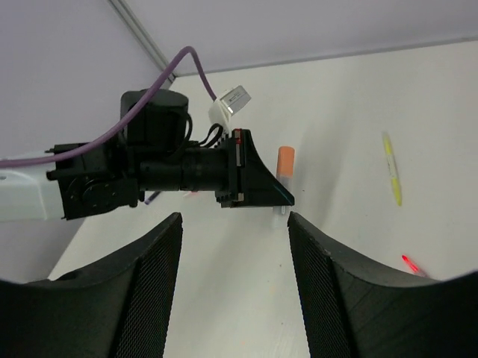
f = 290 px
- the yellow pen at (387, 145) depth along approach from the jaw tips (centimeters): 28.0
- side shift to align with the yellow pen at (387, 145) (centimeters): right by 25.7
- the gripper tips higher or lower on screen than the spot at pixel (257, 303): higher
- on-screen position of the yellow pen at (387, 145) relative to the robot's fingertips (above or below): above
